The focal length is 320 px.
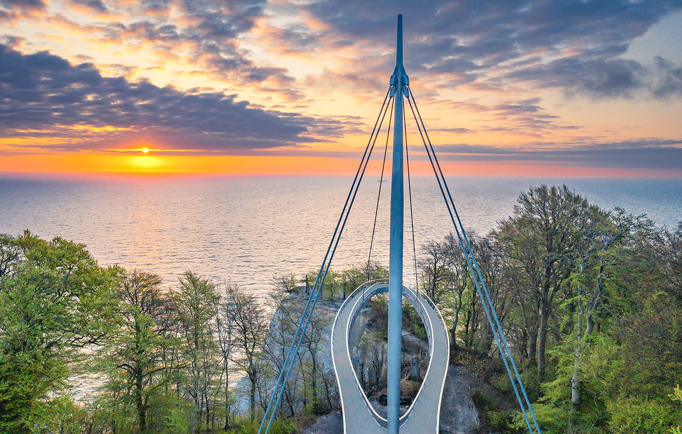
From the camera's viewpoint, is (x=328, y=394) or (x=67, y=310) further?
(x=328, y=394)

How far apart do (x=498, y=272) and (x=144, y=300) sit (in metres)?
27.8

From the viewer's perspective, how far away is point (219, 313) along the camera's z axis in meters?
35.9

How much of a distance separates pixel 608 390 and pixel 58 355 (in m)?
32.4

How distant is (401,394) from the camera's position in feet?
87.2

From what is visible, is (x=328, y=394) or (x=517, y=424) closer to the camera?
(x=517, y=424)

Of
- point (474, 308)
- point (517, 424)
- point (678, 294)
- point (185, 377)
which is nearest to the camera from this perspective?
point (678, 294)

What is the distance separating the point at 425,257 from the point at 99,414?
51.6 m

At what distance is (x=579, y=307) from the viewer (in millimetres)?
18000

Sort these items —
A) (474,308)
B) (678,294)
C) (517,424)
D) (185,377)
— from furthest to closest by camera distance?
1. (474,308)
2. (185,377)
3. (517,424)
4. (678,294)

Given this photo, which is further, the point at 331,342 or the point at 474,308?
the point at 474,308

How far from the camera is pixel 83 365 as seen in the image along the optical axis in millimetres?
21234

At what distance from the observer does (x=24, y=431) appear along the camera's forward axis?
1873 centimetres

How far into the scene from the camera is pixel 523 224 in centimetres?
2375

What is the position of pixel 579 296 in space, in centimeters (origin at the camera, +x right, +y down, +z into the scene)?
(1279, 427, 1727)

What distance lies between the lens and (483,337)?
92.2 ft

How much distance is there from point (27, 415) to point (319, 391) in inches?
763

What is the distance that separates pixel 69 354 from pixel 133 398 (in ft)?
18.9

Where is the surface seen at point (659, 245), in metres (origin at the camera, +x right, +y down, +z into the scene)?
(16.59, 1.46, 16.78)

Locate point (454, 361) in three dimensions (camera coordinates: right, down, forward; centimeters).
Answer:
(1008, 1276, 2853)

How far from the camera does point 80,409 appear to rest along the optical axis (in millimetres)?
23781

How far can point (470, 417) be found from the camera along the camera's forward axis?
881 inches

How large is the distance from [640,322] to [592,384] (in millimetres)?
7784
